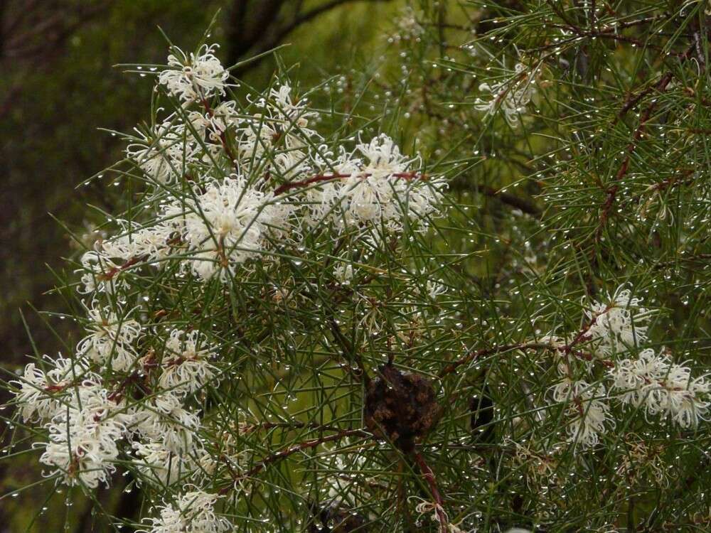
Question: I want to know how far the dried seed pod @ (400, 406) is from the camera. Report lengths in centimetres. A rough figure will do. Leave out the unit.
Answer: 51

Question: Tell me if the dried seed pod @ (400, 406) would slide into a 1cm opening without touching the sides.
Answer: no

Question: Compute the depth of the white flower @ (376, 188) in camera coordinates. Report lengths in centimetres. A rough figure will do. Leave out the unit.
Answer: 49

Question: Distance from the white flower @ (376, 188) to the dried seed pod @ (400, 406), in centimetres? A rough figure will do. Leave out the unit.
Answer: 8

